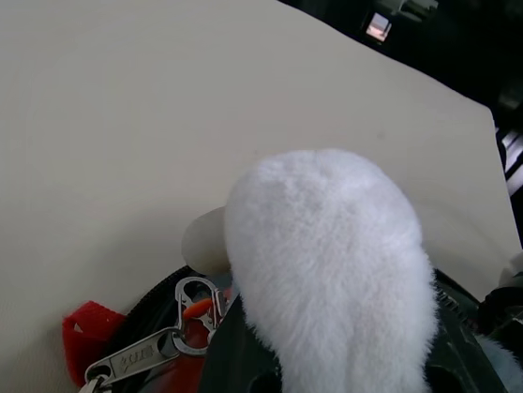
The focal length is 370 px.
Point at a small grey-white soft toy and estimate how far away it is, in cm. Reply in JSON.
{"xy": [329, 262], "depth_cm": 6.2}
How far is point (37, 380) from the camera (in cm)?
11.7
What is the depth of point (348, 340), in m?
0.058
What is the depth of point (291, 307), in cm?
6.1
